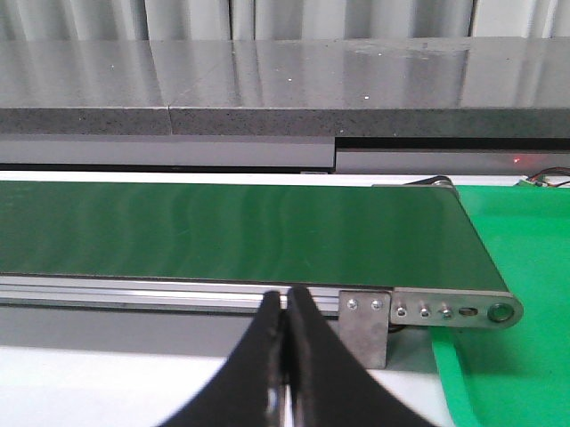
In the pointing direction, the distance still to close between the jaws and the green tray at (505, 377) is 0.132 metres.
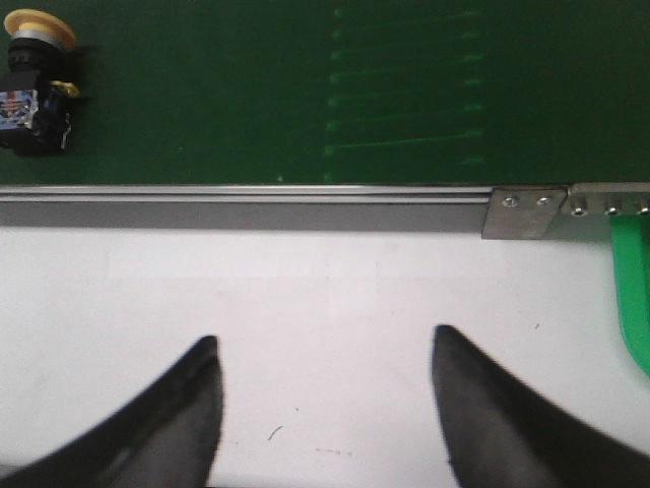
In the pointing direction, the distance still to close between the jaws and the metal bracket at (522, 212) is 0.135 metres.
